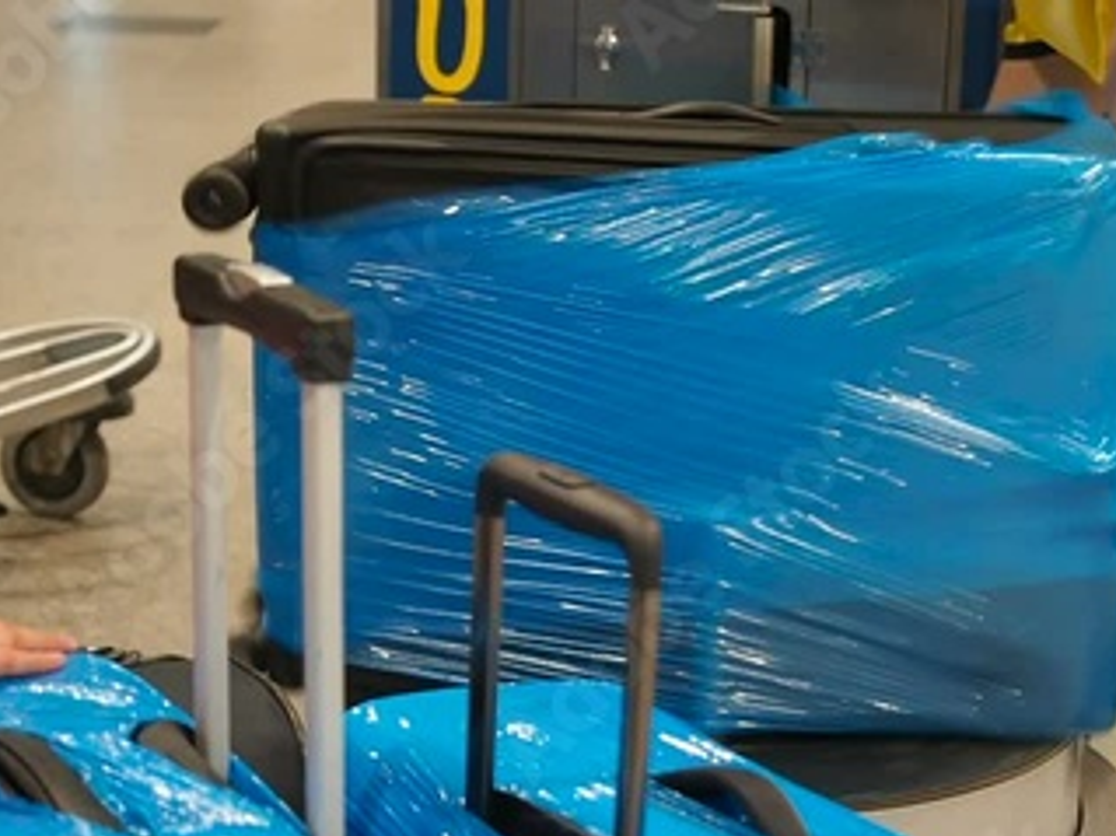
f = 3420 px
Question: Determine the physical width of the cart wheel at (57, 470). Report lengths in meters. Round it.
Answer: ~0.13 m

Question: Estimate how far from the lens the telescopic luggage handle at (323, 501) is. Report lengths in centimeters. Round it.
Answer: ~197 cm

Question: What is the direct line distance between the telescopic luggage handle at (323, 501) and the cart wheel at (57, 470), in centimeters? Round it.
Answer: ~259 cm

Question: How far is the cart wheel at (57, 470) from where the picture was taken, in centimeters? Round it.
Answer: ~447 cm

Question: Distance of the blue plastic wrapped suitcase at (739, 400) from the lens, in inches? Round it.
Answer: ~109 in

